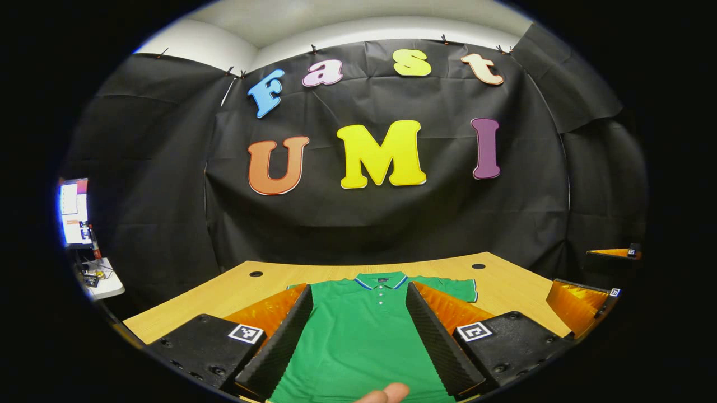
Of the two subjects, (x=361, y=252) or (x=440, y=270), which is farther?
(x=361, y=252)

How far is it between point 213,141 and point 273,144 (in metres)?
0.422

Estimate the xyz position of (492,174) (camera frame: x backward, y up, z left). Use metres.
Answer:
(-0.557, 0.138, -0.529)

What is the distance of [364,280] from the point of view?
0.533m

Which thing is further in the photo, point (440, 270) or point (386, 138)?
point (386, 138)

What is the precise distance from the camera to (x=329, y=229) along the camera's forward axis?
718mm

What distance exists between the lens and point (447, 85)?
1.772ft

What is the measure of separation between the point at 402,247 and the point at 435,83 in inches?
32.57

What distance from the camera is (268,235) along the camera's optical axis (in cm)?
74.1

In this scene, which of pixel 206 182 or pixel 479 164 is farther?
pixel 206 182

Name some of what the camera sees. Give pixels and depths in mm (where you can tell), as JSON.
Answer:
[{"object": "lit screen", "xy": [73, 212]}, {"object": "green polo shirt", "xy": [364, 330], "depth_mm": 291}, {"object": "wooden table", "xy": [224, 291], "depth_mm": 394}, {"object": "small white stand", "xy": [103, 280]}]

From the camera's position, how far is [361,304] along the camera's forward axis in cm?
39.9

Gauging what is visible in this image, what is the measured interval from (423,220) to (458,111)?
53.6 centimetres

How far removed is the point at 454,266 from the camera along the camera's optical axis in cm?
56.0

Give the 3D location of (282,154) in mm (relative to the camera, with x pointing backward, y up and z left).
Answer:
(-722, 258, 339)

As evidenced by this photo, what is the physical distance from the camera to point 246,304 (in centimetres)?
35.8

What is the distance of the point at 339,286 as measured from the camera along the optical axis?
0.505m

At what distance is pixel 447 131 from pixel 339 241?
2.190 ft
